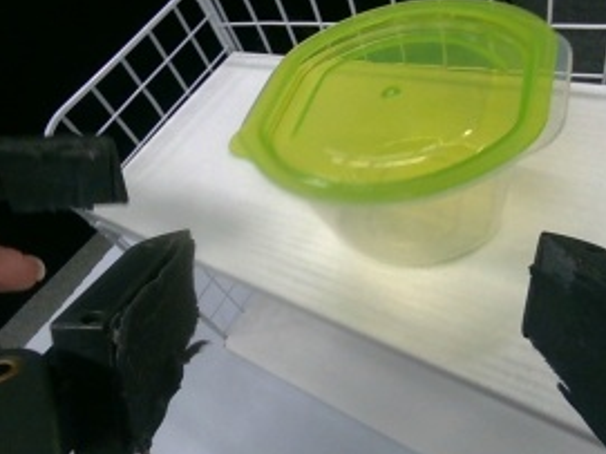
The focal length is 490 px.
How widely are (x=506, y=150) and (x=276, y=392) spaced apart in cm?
31.3

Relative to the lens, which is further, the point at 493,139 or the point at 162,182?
the point at 162,182

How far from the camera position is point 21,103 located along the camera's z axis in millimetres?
539

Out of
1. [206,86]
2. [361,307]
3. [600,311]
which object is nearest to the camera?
[600,311]

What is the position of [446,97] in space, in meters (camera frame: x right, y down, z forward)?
(0.049, -0.045, 0.168)

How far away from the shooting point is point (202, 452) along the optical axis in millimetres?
385

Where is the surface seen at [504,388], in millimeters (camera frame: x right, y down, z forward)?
(65, 52, 154)

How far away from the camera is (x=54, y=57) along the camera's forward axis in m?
0.546

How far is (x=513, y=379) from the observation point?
0.508ft

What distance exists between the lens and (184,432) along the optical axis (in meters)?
0.402

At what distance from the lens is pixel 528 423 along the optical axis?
30.7 cm

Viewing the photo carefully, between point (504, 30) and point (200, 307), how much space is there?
1.244ft

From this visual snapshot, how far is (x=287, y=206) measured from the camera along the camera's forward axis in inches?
9.41

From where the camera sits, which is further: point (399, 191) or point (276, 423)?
point (276, 423)

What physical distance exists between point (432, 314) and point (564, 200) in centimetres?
7.2

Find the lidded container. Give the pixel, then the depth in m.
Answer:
(410, 117), 0.167 m

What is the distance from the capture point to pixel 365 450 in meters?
0.344

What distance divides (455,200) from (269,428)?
28.8cm
